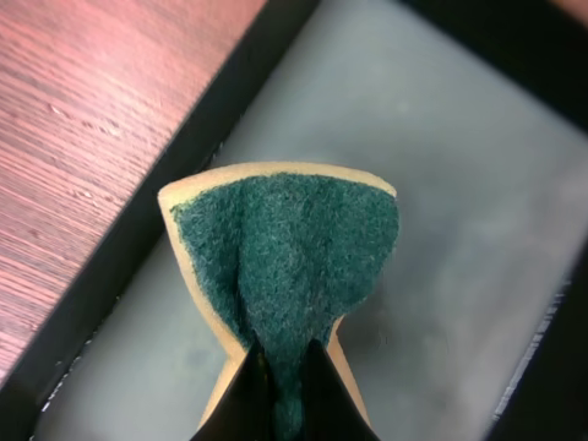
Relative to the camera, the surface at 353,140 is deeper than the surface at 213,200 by 9.8 cm.
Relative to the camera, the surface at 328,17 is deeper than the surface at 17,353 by 2.5 cm.
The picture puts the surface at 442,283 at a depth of 18.2 cm.
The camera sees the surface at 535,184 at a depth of 19.1 cm.
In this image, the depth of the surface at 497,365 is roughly 18.2 cm.
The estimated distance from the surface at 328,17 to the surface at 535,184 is 12.6 cm.
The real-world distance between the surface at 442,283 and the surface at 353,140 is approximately 7.7 cm.
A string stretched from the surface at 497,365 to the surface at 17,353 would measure 20.8 cm.
